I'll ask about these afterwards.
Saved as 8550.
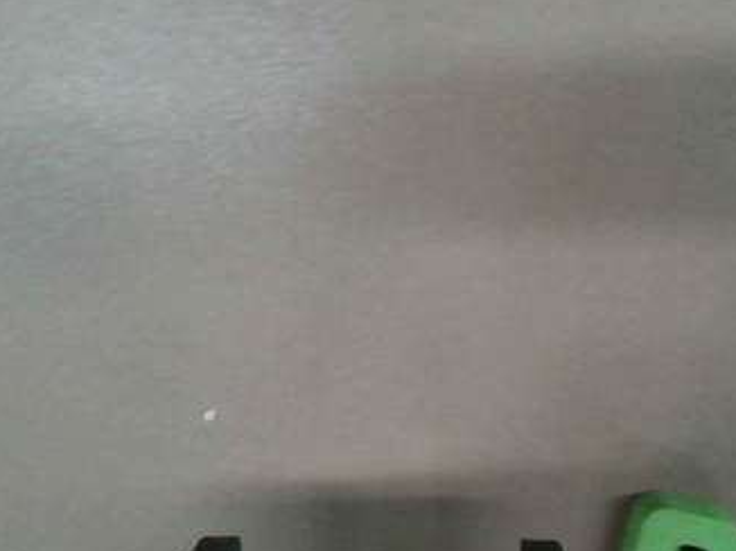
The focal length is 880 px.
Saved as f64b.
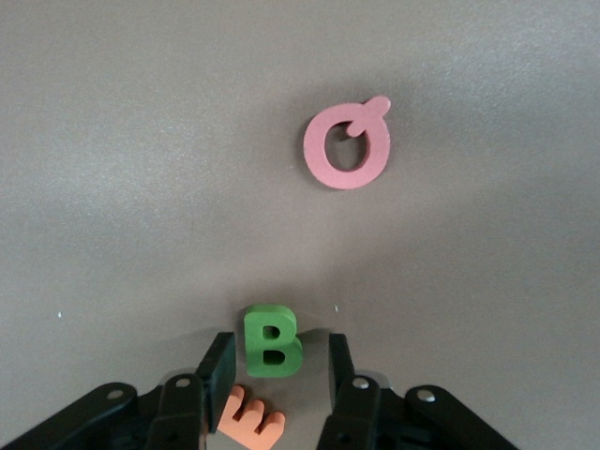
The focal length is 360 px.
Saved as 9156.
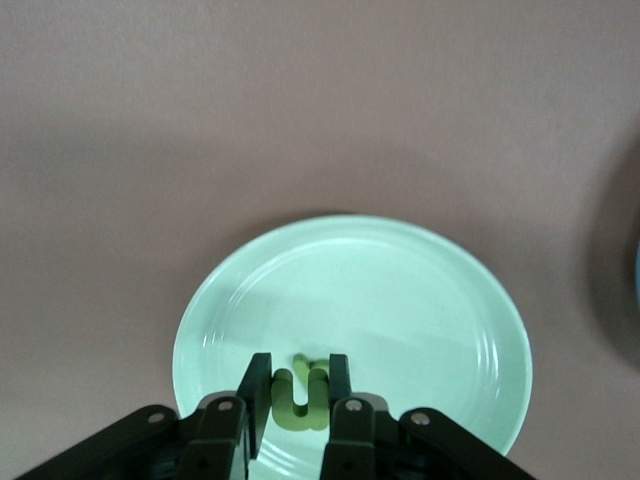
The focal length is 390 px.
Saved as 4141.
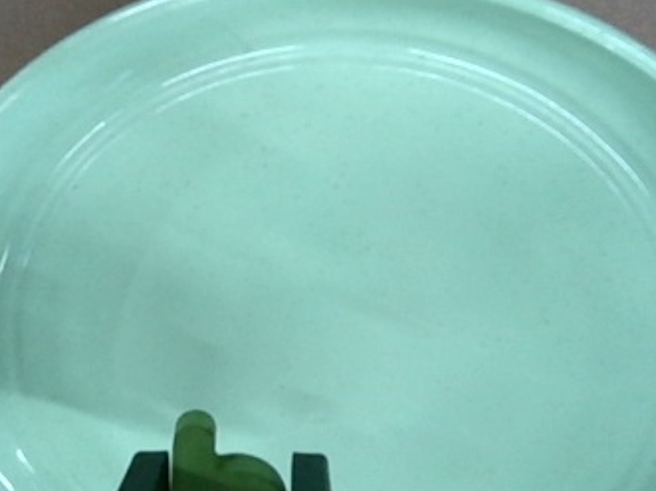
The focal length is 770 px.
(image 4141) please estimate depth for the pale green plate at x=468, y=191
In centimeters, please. 16.3 centimetres
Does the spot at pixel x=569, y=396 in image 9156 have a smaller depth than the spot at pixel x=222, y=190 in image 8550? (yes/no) no
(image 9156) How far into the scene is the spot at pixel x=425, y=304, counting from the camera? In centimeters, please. 21.9 centimetres
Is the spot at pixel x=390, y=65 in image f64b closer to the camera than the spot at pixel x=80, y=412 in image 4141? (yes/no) yes
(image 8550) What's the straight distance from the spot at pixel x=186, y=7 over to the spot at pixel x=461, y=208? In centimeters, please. 6.3 centimetres
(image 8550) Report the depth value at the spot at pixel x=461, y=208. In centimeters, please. 16.4 centimetres
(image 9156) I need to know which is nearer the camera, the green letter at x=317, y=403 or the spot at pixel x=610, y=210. the green letter at x=317, y=403
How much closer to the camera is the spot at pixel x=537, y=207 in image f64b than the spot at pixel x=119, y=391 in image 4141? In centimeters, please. 3.9 centimetres
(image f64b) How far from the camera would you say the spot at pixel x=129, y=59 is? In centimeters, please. 14.0 centimetres
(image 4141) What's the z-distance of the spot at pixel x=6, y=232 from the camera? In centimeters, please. 15.9 centimetres
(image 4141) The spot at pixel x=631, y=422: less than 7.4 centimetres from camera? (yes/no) no
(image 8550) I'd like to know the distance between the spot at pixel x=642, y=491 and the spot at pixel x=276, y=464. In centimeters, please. 7.3 centimetres
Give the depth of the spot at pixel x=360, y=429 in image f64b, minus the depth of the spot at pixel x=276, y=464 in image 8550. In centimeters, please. -9.1 centimetres
